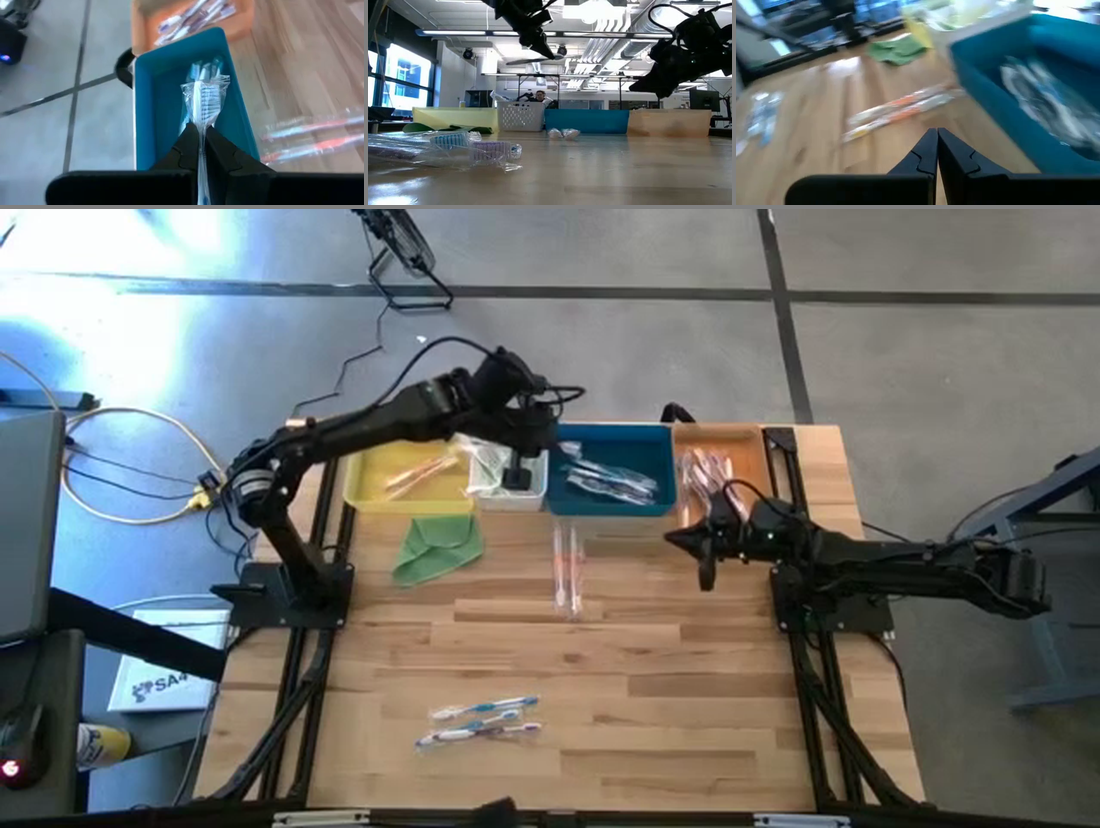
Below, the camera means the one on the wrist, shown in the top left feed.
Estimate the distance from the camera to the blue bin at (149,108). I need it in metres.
0.38 meters
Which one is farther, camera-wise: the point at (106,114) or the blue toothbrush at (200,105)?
the point at (106,114)
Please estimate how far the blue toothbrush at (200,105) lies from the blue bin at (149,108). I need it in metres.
0.28 meters
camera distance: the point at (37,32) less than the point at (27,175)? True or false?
false
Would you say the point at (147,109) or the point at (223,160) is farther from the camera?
the point at (147,109)
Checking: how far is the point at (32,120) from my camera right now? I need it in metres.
1.99 meters
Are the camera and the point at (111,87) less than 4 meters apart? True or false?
true
